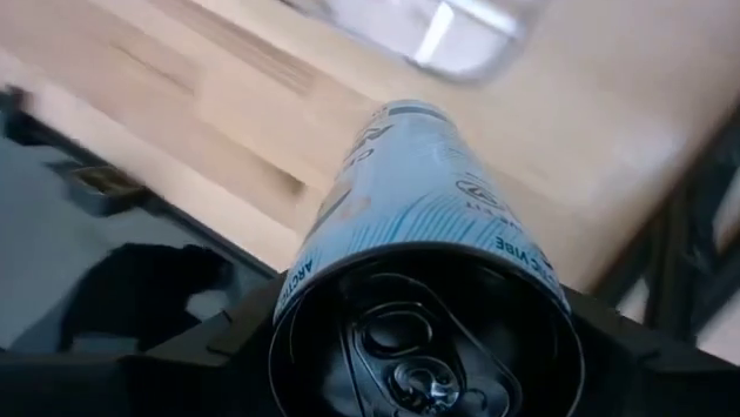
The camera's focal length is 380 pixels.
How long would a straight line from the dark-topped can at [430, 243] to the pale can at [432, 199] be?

0.7 inches

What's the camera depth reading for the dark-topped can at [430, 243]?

3.0 inches

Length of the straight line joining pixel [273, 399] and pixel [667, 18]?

13.1 inches

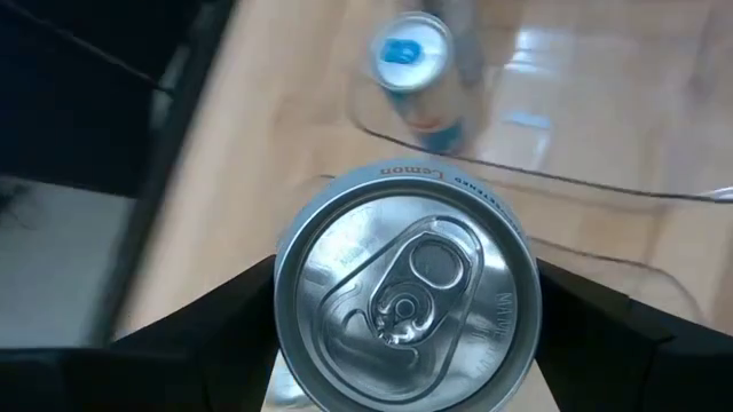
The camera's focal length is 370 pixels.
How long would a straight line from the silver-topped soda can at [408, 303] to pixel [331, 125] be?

13.6 inches

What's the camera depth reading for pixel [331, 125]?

16.0 inches

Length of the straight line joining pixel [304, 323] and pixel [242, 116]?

16.5 inches

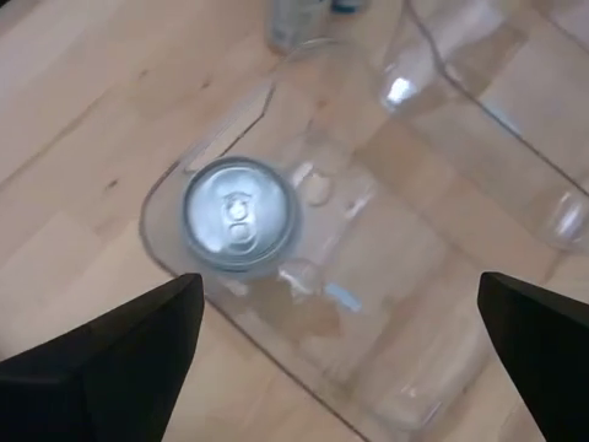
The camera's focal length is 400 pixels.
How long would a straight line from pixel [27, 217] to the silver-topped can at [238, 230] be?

8.4 inches

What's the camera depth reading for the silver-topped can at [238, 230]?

7.7 inches

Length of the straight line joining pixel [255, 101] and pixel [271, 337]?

7.7 inches

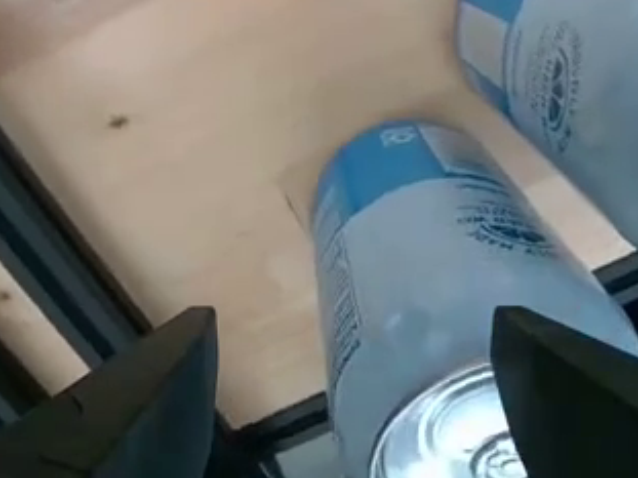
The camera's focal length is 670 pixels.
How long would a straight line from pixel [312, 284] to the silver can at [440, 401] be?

5.5 inches

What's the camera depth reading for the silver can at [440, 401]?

4.9 inches

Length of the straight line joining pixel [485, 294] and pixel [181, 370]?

2.7 inches

